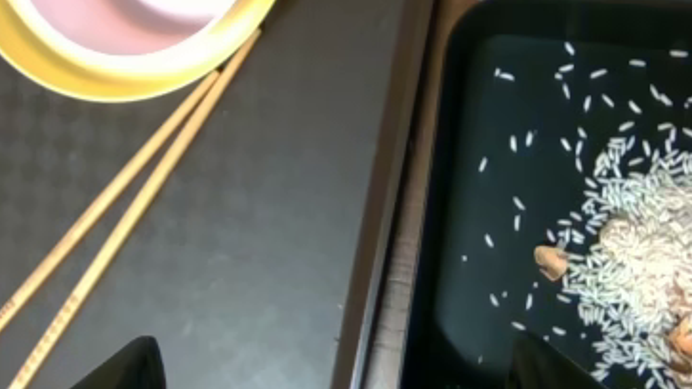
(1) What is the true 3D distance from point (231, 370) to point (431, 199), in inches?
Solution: 5.3 in
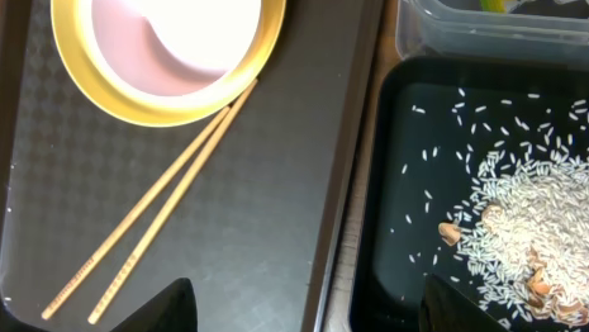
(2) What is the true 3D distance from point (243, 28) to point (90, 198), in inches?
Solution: 7.4 in
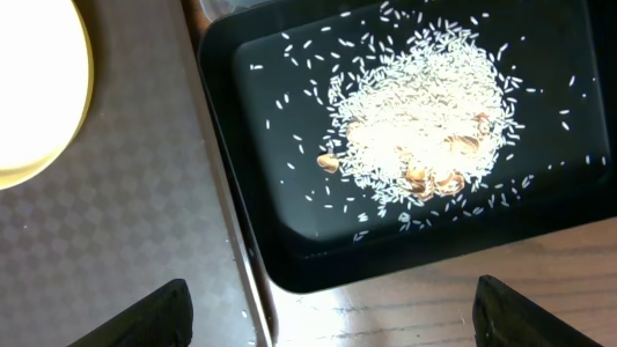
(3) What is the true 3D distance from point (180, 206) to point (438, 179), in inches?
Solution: 7.7 in
